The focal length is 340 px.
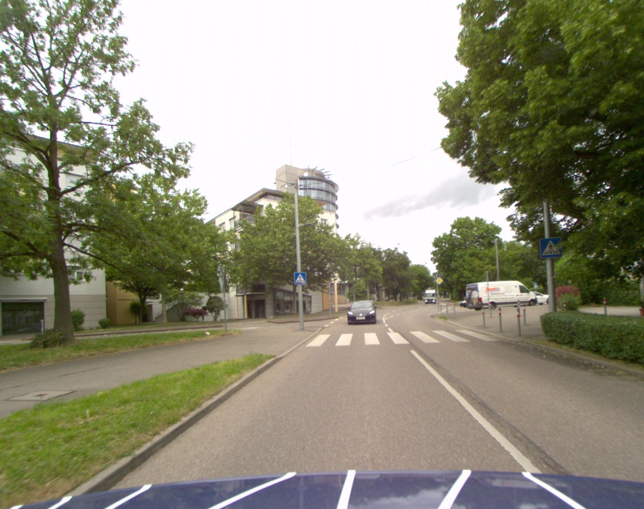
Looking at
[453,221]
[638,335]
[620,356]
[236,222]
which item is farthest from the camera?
[453,221]

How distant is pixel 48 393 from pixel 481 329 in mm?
14495

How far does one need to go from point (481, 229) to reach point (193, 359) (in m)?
53.9

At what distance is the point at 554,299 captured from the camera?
23.3 meters

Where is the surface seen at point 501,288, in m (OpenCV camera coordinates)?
(15.74, 2.95, 28.22)

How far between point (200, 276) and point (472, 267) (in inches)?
1558

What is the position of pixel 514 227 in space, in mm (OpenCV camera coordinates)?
(6846, -932, 11694)

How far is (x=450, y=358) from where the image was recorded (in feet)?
27.3

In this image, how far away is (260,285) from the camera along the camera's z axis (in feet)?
137

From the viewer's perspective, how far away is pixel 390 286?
73.4 metres

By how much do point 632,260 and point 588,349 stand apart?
86.5 inches

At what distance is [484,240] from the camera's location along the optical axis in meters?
53.1

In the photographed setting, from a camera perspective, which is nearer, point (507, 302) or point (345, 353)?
point (345, 353)

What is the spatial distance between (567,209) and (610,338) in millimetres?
3556

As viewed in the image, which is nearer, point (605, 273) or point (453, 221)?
point (605, 273)

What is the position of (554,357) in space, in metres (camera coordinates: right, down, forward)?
(5.86, 2.55, 7.81)

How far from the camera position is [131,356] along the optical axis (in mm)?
10756

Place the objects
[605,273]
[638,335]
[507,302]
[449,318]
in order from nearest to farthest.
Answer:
1. [638,335]
2. [605,273]
3. [449,318]
4. [507,302]

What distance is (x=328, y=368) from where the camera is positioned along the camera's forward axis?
789 cm

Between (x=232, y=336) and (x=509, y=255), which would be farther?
(x=509, y=255)

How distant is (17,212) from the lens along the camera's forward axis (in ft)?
25.4

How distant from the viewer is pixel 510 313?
2186cm

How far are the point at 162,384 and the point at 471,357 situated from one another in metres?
7.14
